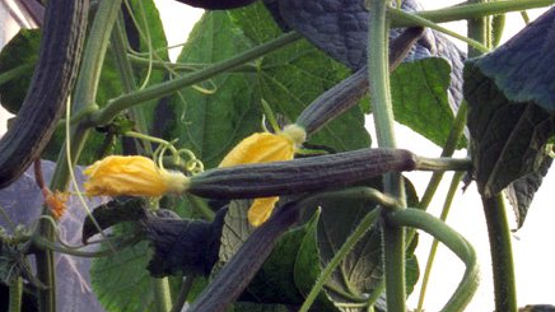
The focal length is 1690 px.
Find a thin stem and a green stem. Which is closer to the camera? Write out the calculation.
Thin stem: pixel (186, 79), depth ≈ 120.4 cm
Green stem: pixel (383, 77), depth ≈ 100.8 cm
Compare the depths: 100.8 < 120.4
Closer: green stem
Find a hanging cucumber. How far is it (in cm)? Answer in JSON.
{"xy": [52, 31], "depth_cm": 107.1}
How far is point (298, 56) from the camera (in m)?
1.400
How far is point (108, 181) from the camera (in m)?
0.921
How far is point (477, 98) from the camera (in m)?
0.987
